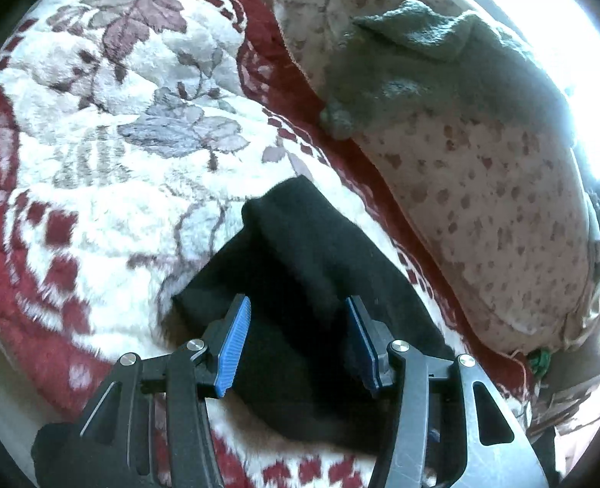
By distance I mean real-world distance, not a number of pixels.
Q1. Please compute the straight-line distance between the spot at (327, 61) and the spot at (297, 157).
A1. 234mm

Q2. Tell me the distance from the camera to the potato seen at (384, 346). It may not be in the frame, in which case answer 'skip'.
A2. skip

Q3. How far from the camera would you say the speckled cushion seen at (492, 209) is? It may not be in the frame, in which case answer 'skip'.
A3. 378mm

